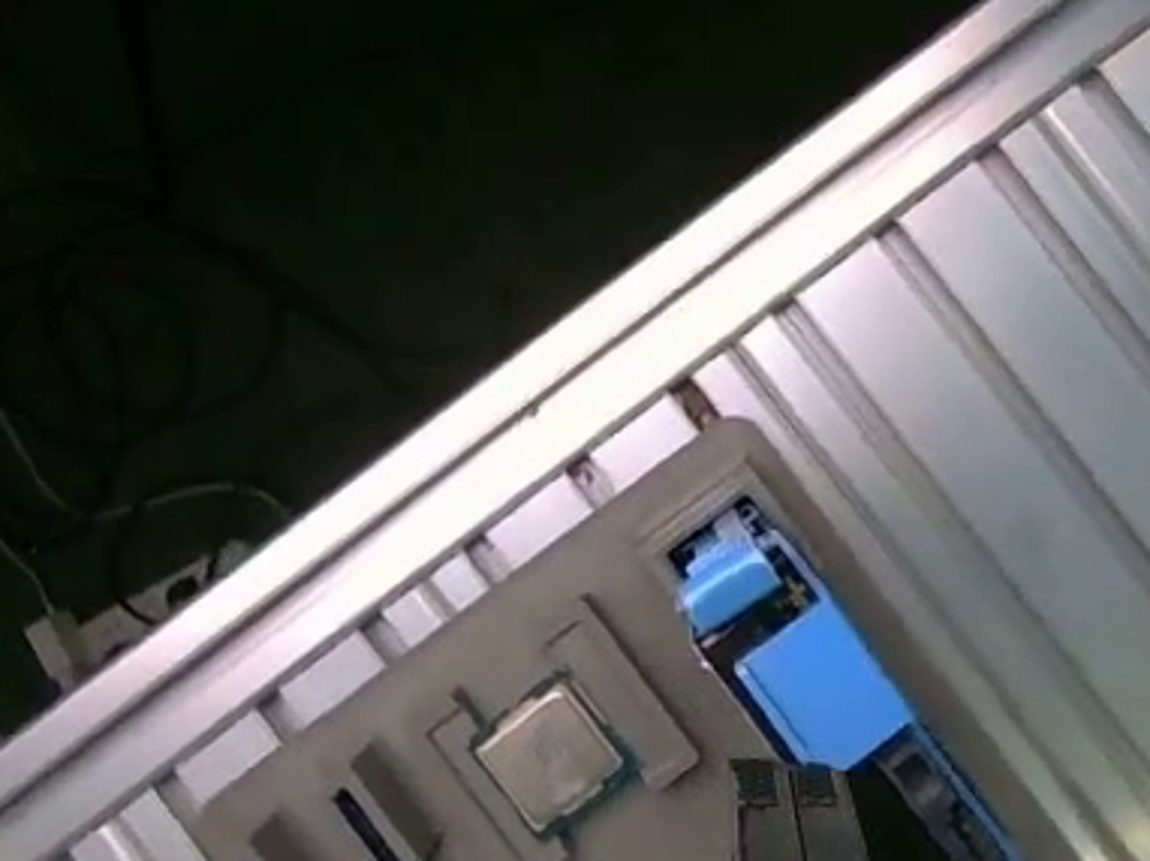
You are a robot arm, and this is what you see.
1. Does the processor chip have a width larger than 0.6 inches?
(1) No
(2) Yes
2
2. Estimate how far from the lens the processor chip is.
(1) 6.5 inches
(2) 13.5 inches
2
